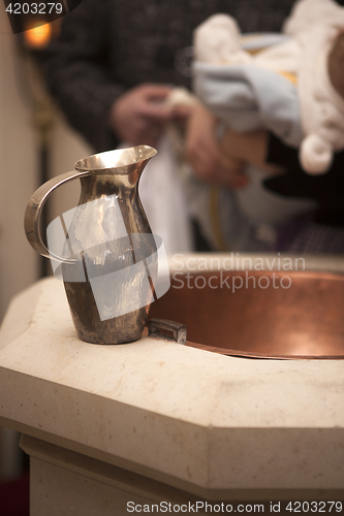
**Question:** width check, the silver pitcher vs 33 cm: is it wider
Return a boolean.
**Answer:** False

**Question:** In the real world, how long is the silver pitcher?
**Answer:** Around 24.0 cm.

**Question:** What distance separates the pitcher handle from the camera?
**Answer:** Around 91.7 cm.

